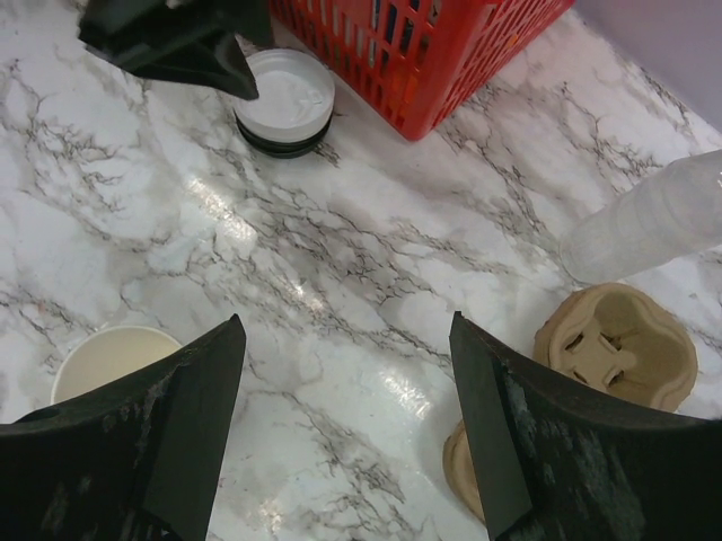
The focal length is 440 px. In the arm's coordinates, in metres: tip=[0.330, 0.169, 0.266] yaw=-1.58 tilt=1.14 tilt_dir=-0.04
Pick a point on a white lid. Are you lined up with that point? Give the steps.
White lid: pixel (291, 109)
Where the gripper would land if lowered straight down: (336, 370)
Gap right in the image: about -0.043 m
Gap up in the image: about 0.230 m
Image right, in the arm's axes = (cos(yaw), sin(yaw)) = (cos(-1.58), sin(-1.58)) = (-0.009, -1.000)
Image up, in the arm's axes = (-sin(yaw), cos(yaw)) = (1.000, -0.009)
Move = gap right * image right + gap up * image up = -0.043 * (-0.009, -1.000) + 0.230 * (1.000, -0.009) = (0.230, 0.041) m
Goal = tip + move = (0.330, 0.169) + (0.230, 0.041) = (0.560, 0.210) m
Distance to move = sqrt(0.230^2 + 0.041^2) = 0.234 m
Lined up (within 0.02 m)? 0.234 >= 0.02, so no
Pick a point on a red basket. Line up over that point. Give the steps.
Red basket: pixel (414, 56)
Where the gripper would land if lowered straight down: (336, 370)
Gap right in the image: about 0.053 m
Gap up in the image: about 0.212 m
Image right, in the arm's axes = (cos(yaw), sin(yaw)) = (cos(-1.58), sin(-1.58)) = (-0.009, -1.000)
Image up, in the arm's axes = (-sin(yaw), cos(yaw)) = (1.000, -0.009)
Move = gap right * image right + gap up * image up = 0.053 * (-0.009, -1.000) + 0.212 * (1.000, -0.009) = (0.212, -0.055) m
Goal = tip + move = (0.330, 0.169) + (0.212, -0.055) = (0.542, 0.114) m
Distance to move = sqrt(0.212^2 + (-0.055)^2) = 0.219 m
Lined up before the move (within 0.02 m)? 0.219 >= 0.02, so no
